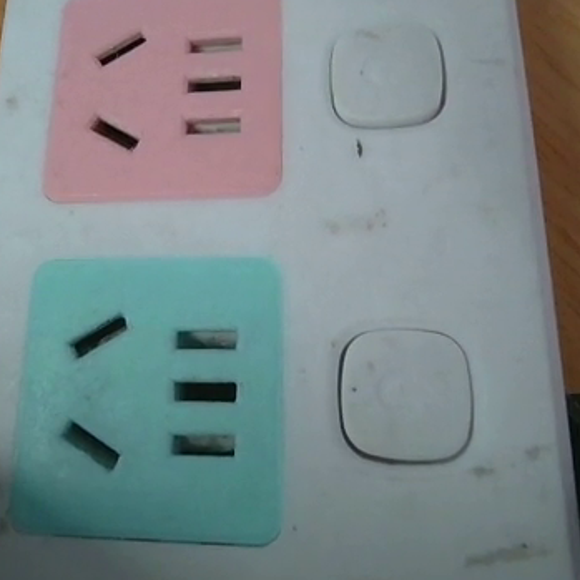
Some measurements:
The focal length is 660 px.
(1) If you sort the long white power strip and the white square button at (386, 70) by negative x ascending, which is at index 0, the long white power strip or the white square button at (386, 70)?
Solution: the white square button
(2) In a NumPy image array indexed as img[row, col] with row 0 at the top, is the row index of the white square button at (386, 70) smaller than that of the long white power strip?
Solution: yes
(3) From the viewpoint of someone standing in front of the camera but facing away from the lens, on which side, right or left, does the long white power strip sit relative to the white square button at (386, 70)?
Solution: left
